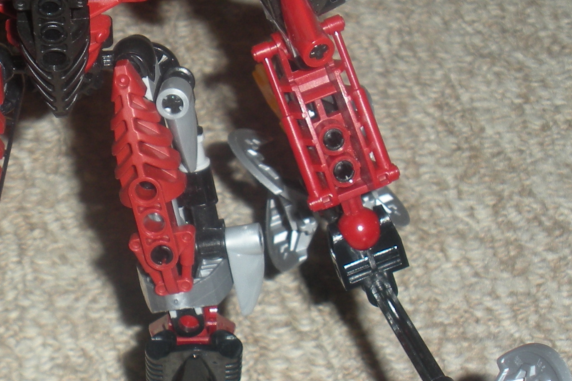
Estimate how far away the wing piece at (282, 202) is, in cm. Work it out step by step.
Endpoints: (244, 128), (292, 269)
Real size ≈ 3.9 cm
Size in pixels = sqrt((292 - 244)^2 + (269 - 128)^2) = 149 px
Focal length ≈ 1930 px
Depth = focal length * real size / size in pixels = 1930 * 3.9 / 149 = 50.5 cm
